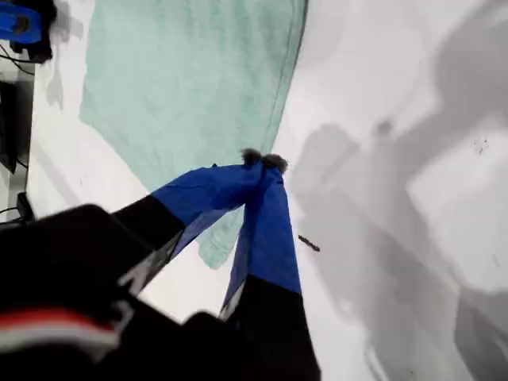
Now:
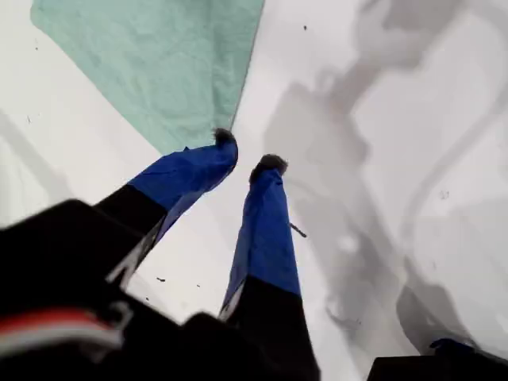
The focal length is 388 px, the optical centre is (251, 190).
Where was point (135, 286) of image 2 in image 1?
hidden
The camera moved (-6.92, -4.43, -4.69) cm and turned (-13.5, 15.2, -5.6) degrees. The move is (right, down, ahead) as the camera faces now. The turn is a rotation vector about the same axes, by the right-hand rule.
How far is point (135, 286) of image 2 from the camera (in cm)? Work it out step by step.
Same point in image 1: hidden, so can't triangulate
Estimated depth ≈ 40.1 cm
